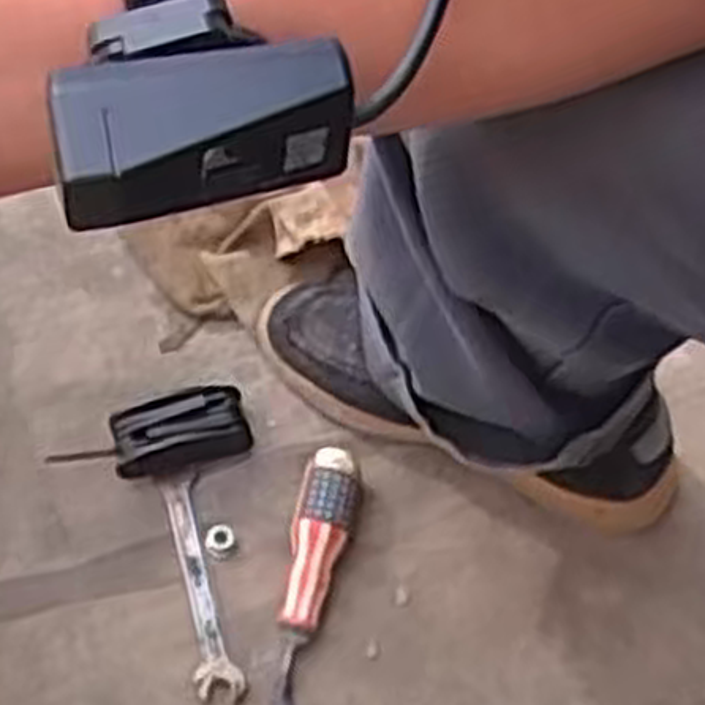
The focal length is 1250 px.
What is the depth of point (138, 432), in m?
0.780
